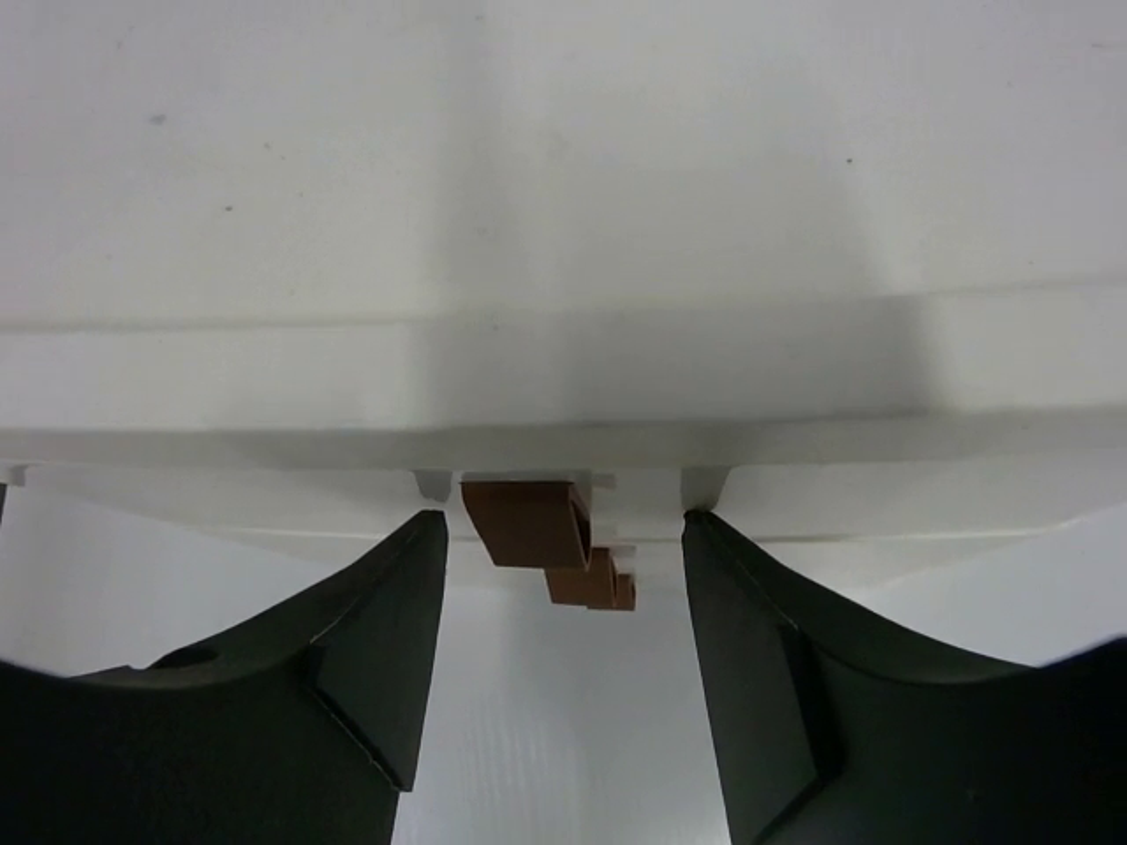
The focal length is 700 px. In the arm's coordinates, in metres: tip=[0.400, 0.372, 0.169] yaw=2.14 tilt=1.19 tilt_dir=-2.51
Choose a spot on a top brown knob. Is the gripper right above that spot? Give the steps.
Top brown knob: at (523, 521)
Spot straight below the gripper: (563, 531)
Gap right in the picture ≈ -0.006 m
Gap up in the picture ≈ -0.001 m
Picture right, in the arm's axes = (cos(yaw), sin(yaw)) = (cos(2.14), sin(2.14)) = (-0.539, 0.842)
Picture up, in the arm's axes = (-sin(yaw), cos(yaw)) = (-0.842, -0.539)
Move = gap right × picture right + gap up × picture up = -0.006 × (-0.539, 0.842) + (-0.001) × (-0.842, -0.539) = (0.004, -0.005) m
Goal = tip + move = (0.400, 0.372) + (0.004, -0.005) = (0.404, 0.367) m
Length of the move = √(0.004² + (-0.005)²) = 0.006 m
Lined up (within 0.02 m)? 0.006 < 0.02, so yes
